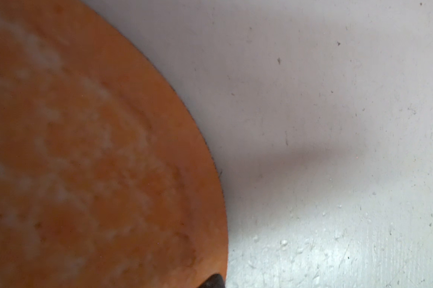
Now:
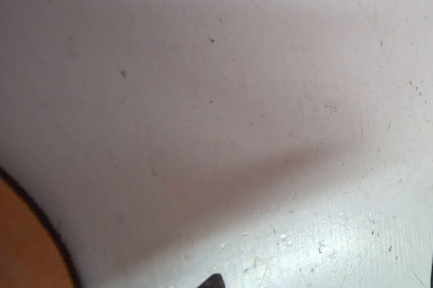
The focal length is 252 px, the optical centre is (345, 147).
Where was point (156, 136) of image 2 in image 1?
[292, 113]
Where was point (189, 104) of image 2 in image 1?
[317, 91]
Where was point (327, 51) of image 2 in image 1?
[414, 63]
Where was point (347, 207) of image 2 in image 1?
[414, 197]
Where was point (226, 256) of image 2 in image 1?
[325, 222]
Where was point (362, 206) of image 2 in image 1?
[425, 199]
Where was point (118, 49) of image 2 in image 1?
[279, 41]
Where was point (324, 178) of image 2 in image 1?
[400, 169]
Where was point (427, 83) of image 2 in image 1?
out of view
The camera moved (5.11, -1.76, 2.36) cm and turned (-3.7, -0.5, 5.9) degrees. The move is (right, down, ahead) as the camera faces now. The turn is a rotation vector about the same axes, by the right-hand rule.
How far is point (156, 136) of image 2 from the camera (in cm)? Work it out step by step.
Same point in image 1: (292, 113)
Lens distortion: small
Without the rotation = (292, 113) rotated by (3.7, 0.5, -5.9) degrees = (290, 102)
Parallax in x = 290 - 156 = 134 px
Pixels from centre = 290 - 345 = -55 px
Depth = (focal length · move right - pixels from centre · move ahead) / parallax = (252 · 5.11 - (-55) · 2.36) / 134 = (1287.72 - (-129.8)) / 134 = 1417.52 / 134 = 10.6 cm
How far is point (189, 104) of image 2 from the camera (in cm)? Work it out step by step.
Same point in image 1: (317, 91)
Lens distortion: small
Without the rotation = (317, 91) rotated by (3.7, 0.5, -5.9) degrees = (312, 77)
Parallax in x = 312 - 189 = 123 px
Pixels from centre = 312 - 345 = -33 px
Depth = (focal length · move right - pixels from centre · move ahead) / parallax = (252 · 5.11 - (-33) · 2.36) / 123 = (1287.72 - (-77.88)) / 123 = 1365.6 / 123 = 11.1 cm
